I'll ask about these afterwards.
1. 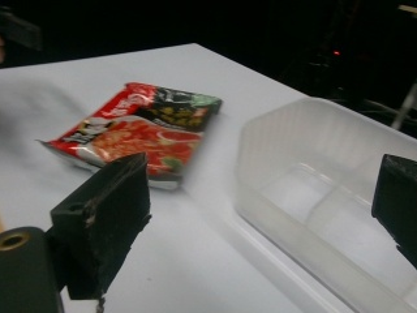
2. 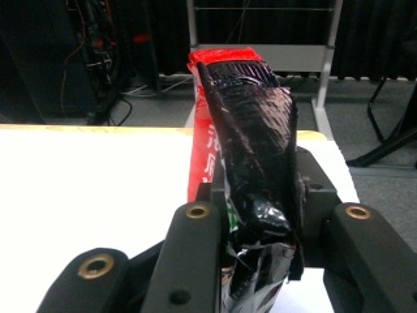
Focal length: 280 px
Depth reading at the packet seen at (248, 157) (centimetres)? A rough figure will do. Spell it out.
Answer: eight centimetres
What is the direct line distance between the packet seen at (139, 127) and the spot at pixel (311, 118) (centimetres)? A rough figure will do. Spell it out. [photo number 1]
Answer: twenty centimetres
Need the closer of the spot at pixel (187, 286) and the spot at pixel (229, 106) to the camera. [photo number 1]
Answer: the spot at pixel (187, 286)
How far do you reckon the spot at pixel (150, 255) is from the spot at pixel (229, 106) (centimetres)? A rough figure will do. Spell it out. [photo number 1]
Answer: thirty centimetres
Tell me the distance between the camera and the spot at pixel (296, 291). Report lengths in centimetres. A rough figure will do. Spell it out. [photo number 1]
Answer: twenty-three centimetres
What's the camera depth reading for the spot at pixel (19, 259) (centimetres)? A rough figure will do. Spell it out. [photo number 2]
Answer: twenty-nine centimetres
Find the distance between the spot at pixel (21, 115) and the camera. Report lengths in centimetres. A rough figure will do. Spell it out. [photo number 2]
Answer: one hundred fifty-two centimetres
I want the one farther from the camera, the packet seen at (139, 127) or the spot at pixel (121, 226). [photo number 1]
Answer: the packet seen at (139, 127)
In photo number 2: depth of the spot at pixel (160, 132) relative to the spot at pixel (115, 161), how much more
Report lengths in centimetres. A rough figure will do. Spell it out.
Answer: seven centimetres
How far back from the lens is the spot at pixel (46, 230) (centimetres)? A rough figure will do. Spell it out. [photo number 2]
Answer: thirty-one centimetres
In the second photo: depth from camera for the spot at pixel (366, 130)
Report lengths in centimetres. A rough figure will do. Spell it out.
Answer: one hundred fifty-seven centimetres
